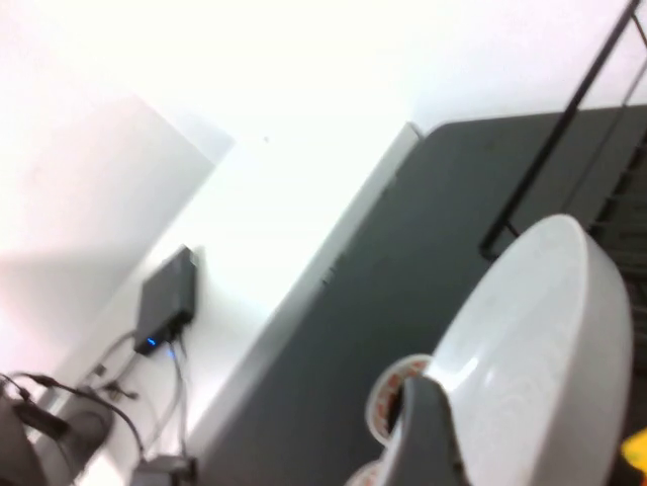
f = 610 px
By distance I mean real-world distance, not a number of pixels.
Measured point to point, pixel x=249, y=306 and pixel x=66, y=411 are 16 inches apart.
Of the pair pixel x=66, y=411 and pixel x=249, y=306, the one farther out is pixel x=66, y=411.
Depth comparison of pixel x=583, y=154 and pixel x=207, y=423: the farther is pixel x=207, y=423.
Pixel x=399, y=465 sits 3 inches from the camera.
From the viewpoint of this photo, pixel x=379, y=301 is 27 inches away.
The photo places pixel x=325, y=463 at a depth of 24 inches.
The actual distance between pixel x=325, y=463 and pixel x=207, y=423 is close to 10 inches.
